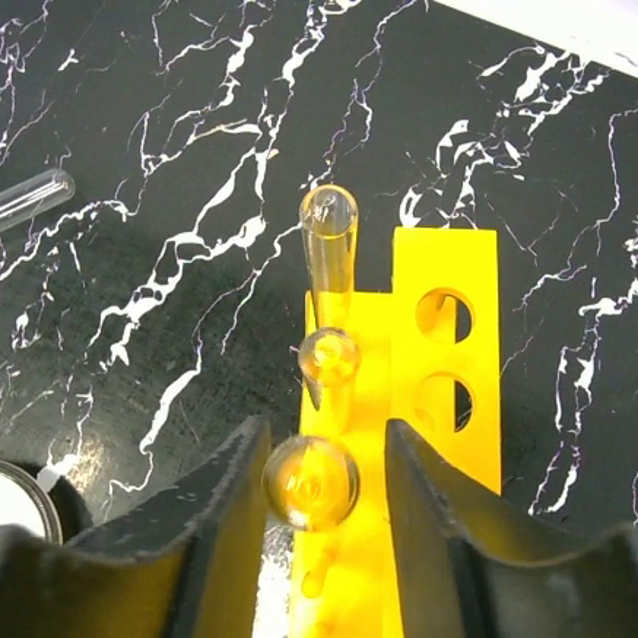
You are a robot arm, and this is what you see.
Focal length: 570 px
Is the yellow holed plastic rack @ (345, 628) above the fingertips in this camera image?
no
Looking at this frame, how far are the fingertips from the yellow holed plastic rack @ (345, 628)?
around 14.6 centimetres
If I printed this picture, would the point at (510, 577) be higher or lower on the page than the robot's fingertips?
lower
